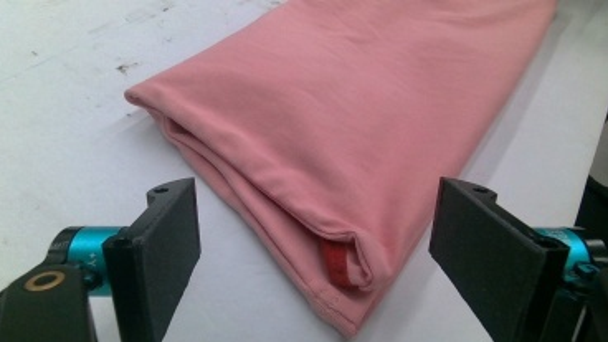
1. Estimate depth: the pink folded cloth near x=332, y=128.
18.8 cm.
